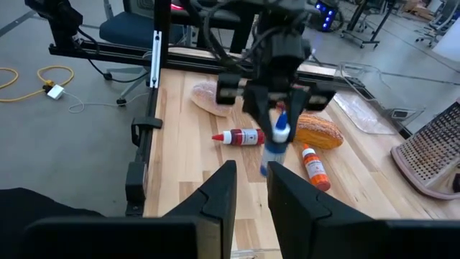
- Estimate where the blue-capped bottle is relative to the camera in 3D, returning x, y, z in cm with axes x right, y down, z forward.
= [6.2, 2.4, 31.8]
- Vector, fingertips to the white label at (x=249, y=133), camera axes x right, y down, z forward, cm.
= [3.2, -1.3, 39.8]
